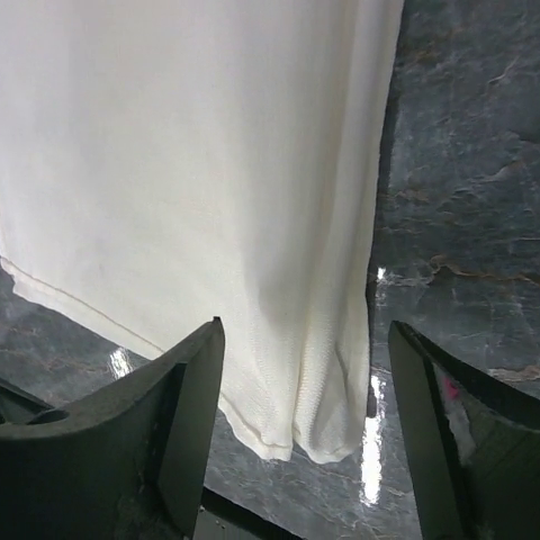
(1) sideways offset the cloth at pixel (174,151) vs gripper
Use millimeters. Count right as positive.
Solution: -56
